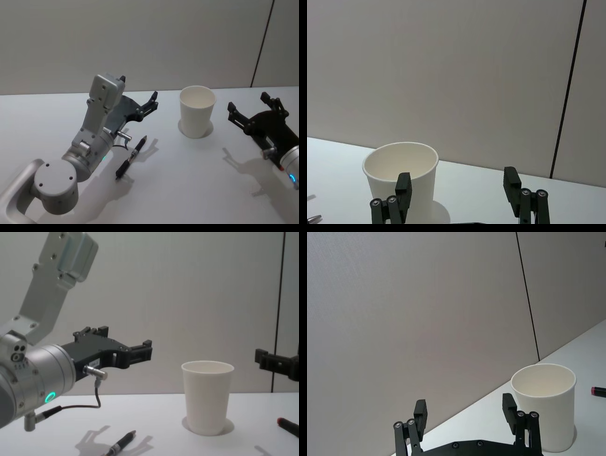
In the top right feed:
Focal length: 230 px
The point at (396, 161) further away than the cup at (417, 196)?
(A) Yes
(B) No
A
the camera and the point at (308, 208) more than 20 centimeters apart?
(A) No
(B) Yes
B
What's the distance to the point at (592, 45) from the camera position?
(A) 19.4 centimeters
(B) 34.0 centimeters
B
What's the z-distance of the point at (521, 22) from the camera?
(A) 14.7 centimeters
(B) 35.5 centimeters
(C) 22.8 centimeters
B
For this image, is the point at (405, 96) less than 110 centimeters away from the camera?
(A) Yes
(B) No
A
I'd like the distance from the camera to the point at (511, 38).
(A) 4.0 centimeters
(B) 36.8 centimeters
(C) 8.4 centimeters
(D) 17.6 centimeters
B
